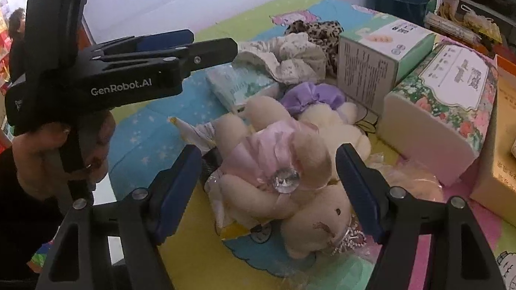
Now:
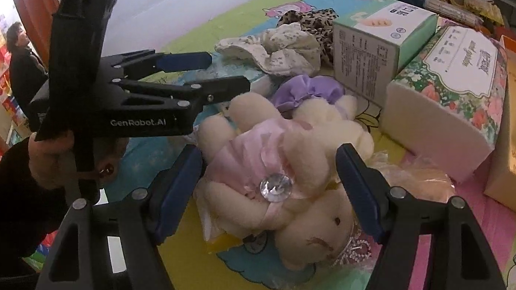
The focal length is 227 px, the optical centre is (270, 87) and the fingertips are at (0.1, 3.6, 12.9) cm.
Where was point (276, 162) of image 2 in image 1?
[288, 158]
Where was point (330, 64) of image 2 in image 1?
[333, 73]
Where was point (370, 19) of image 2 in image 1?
[373, 35]
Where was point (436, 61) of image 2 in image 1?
[430, 76]
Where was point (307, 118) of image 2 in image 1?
[311, 121]
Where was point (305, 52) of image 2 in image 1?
[312, 62]
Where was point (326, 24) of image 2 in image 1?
[331, 36]
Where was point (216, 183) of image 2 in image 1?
[231, 176]
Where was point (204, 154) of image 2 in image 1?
[219, 150]
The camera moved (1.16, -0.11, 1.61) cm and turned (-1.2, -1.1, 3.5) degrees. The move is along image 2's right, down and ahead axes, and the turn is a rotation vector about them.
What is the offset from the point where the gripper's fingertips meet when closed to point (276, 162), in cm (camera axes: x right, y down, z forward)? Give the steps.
Match in image 1: (288, 158)
Lens distortion: small
Without the rotation = (288, 158) rotated by (1.2, 1.1, -3.5) degrees = (296, 152)
Parallax in x = 296 - 276 = 20 px
Pixels from centre = 296 - 270 = 26 px
Depth = (focal length × move right - pixels from centre × move ahead) / parallax = (227 × 1.16 - 26 × 1.61) / 20 = (263.32 - 41.86) / 20 = 221.46 / 20 = 11.1 cm
Right of the camera ≈ 0.3 cm
Down from the camera ≈ 3.9 cm
From the fingertips = (right, down, depth) - fingertips = (0.3, 3.9, 11.1) - (0.1, 3.6, 12.9) = (0.2, 0.3, -1.8) cm
Between the fingers? yes
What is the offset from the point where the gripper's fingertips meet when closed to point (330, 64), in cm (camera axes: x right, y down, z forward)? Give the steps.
Match in image 1: (333, 73)
Lens distortion: small
Without the rotation = (333, 73) rotated by (1.2, 1.1, -3.5) degrees = (337, 64)
Parallax in x = 337 - 330 = 7 px, too small to triangulate
Depth ≈ 22.6 cm
Right of the camera ≈ 6.1 cm
Down from the camera ≈ -2.4 cm
From the fingertips = (right, down, depth) - fingertips = (6.1, -2.4, 22.6) - (0.1, 3.6, 12.9) = (6.0, -6.0, 9.7) cm
Between the fingers? no
